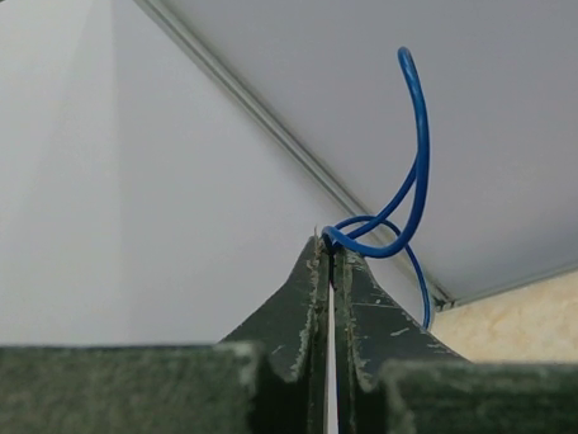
The spot at column 6, row 168 vs the spot at column 273, row 121: is the first one nearer the camera?
=> yes
Depth estimate for the spot at column 436, row 127, please. Answer in centimetres.
=> 91.3 cm
Give the depth of the spot at column 287, row 89 relative to the camera. Answer in centimetres.
=> 99.9 cm
What is the depth value of the spot at column 159, row 43 in centimetres?
=> 97.6 cm
What distance separates the spot at column 301, row 243 from the camera in centimetres?
=> 101.3 cm
Tell me the distance between the spot at column 301, row 243 and the spot at column 159, row 43. Answer in centimetres.
=> 43.8 cm
Tell me the distance between the camera and the spot at column 314, row 62. Answer in centimetres.
=> 93.4 cm
If I drew a straight line from the spot at column 436, row 127 to the spot at column 287, row 89, how long would it be in centimetres?
=> 28.2 cm
